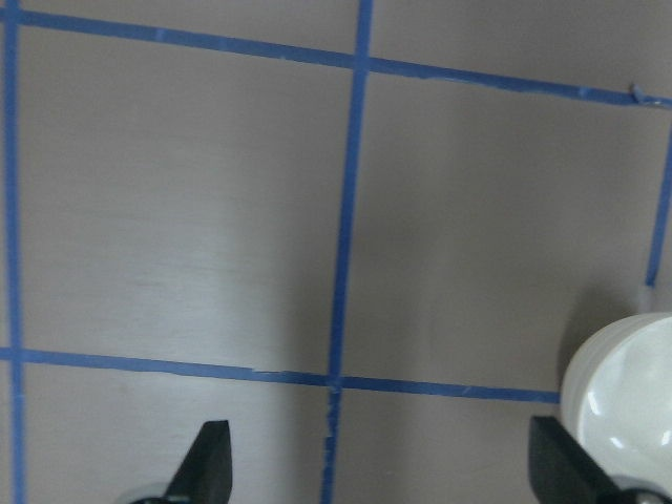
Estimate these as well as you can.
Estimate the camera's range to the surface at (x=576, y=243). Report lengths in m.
Maybe 0.380 meters.
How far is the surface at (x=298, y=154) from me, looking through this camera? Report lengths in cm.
35.9 centimeters or so.
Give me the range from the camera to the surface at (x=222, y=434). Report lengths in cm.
13.7 centimeters or so.
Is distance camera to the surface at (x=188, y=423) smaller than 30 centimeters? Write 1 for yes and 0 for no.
0
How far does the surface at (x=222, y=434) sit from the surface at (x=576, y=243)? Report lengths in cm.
It comes to 33.3 centimeters.
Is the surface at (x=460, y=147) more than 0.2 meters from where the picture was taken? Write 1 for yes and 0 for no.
1
